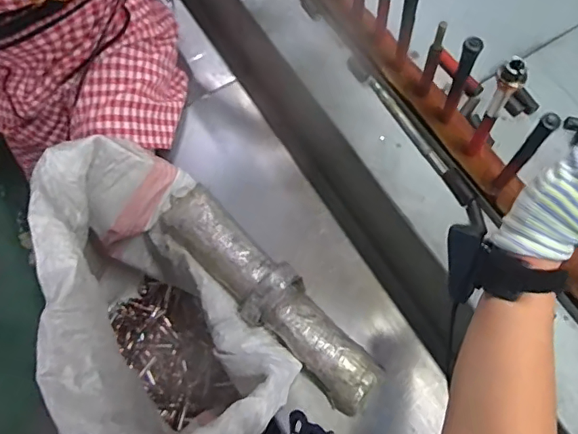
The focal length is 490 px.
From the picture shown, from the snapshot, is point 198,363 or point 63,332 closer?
point 63,332

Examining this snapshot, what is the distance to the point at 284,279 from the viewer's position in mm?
710

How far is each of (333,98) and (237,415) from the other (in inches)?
17.45

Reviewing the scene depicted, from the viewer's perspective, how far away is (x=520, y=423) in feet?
1.30

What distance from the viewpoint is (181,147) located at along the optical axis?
903 millimetres

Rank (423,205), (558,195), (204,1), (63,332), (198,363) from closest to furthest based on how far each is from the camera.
(558,195)
(63,332)
(423,205)
(204,1)
(198,363)

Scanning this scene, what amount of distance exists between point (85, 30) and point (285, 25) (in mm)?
323

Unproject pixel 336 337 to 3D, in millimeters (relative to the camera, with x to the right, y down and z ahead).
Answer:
(69, 174, 715)

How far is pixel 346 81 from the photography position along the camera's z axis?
2.358 feet

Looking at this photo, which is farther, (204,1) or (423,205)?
(204,1)

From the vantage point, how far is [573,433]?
0.54 metres

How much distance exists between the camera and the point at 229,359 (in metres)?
0.76

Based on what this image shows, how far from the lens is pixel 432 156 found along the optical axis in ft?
2.17

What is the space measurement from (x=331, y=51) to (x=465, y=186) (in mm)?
284

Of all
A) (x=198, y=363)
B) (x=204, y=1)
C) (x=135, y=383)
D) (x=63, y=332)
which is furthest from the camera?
(x=198, y=363)

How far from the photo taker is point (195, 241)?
0.79 metres

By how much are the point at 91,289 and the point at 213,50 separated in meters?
0.58

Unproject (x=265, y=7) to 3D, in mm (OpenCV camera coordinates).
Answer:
(-38, -335, 789)

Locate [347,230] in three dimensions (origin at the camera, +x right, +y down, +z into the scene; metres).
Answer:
(0.099, 0.022, 0.832)

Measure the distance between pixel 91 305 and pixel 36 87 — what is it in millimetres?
413

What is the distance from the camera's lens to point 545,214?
0.39 m

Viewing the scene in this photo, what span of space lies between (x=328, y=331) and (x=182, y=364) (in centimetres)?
58.9
